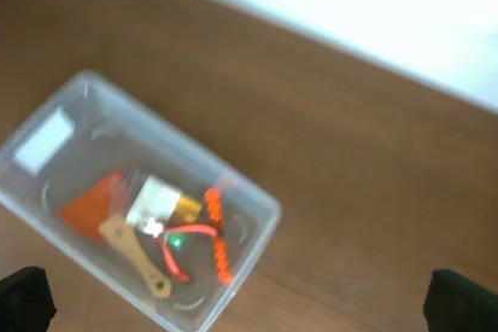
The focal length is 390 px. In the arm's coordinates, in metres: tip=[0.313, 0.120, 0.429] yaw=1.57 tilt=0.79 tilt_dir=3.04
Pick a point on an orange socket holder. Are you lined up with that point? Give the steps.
Orange socket holder: at (211, 194)
Going straight down, the gripper lands at: (203, 289)
Error right in the picture ≈ 0.008 m
Error up in the picture ≈ 0.123 m
Picture right, in the arm's axes = (cos(yaw), sin(yaw)) = (cos(1.57), sin(1.57)) = (0.001, 1.000)
Picture up, in the arm's axes = (-sin(yaw), cos(yaw)) = (-1.000, 0.001)
Move = error right * picture right + error up * picture up = 0.008 * (0.001, 1.000) + 0.123 * (-1.000, 0.001) = (-0.123, 0.008) m
New position = tip + move = (0.313, 0.120) + (-0.123, 0.008) = (0.190, 0.128) m
Distance to move = sqrt((-0.123)^2 + 0.008^2) = 0.123 m
Lined up (within 0.02 m)? 0.123 >= 0.02, so no
